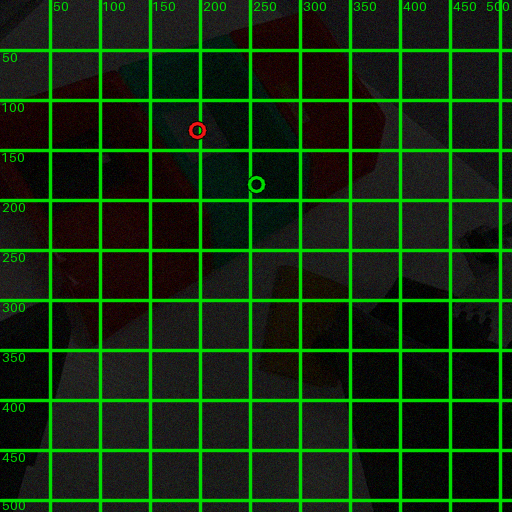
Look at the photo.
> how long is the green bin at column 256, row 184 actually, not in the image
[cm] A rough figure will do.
Approximately 18 centimeters.
